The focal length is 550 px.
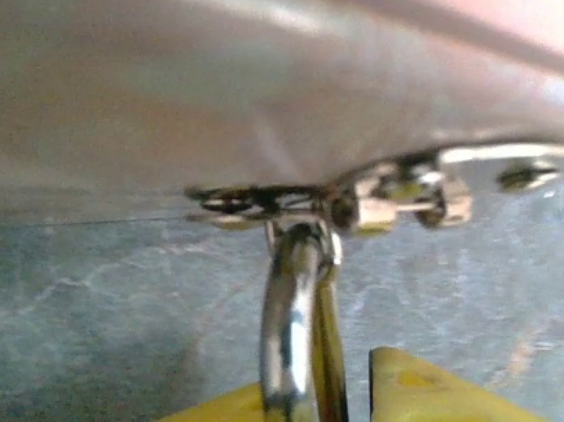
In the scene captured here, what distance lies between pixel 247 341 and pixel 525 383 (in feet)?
0.385

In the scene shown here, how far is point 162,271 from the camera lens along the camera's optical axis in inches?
4.14

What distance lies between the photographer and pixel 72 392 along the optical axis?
9.3 centimetres

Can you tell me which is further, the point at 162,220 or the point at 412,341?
the point at 412,341

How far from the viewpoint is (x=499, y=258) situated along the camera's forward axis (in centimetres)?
18.2

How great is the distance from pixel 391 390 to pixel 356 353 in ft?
0.191

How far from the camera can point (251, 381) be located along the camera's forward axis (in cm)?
11.4

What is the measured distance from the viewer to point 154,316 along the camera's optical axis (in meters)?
0.103

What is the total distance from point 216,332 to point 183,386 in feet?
0.038

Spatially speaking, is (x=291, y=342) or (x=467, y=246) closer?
(x=291, y=342)

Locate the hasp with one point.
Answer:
(402, 193)

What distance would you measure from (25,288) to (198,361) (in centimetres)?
3.4

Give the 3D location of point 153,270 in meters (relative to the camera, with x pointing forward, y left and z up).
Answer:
(0.104, 0.024, -0.011)

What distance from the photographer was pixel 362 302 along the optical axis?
5.41 inches

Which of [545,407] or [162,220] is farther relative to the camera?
[545,407]

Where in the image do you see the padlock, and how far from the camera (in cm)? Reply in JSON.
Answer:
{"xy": [291, 327], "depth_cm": 5.7}

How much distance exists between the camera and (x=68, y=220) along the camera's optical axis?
0.093 metres

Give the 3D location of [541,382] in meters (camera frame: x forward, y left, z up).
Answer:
(0.189, -0.093, -0.061)

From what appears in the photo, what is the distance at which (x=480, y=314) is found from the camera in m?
0.170
